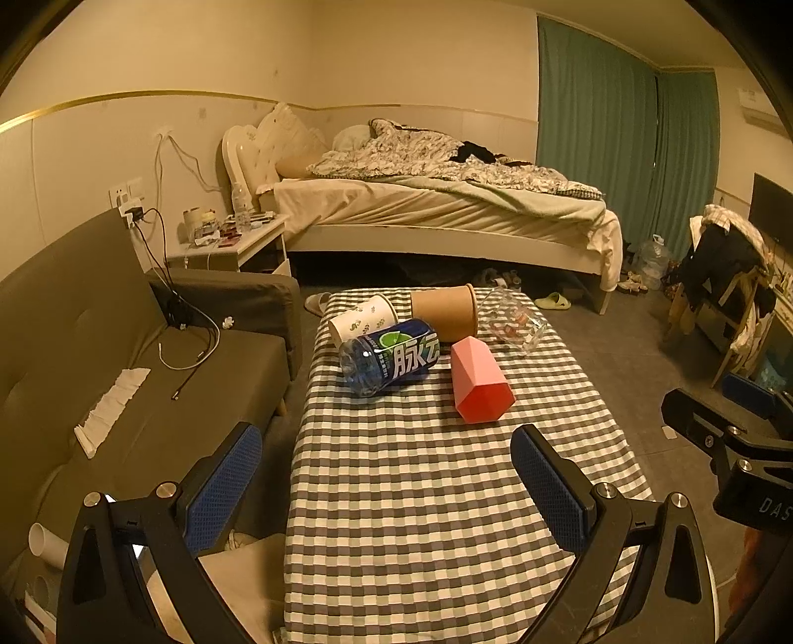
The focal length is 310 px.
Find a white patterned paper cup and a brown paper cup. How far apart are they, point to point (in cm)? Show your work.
White patterned paper cup: at (364, 317), depth: about 39.6 cm
Brown paper cup: at (446, 316), depth: about 39.8 cm
Offset across the image: about 10.8 cm
Depth offset = 39.8 - 39.6 = 0.2 cm
Total distance = sqrt(offset across the image^2 + depth offset^2) = sqrt(10.8^2 + 0.2^2) = 10.8 cm
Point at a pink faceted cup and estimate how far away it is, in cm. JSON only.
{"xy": [479, 380], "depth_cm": 30.2}
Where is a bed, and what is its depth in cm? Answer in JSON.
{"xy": [446, 213], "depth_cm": 132.2}
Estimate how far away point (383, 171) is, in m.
1.32
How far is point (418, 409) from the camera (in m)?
0.35
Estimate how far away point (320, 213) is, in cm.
137.9
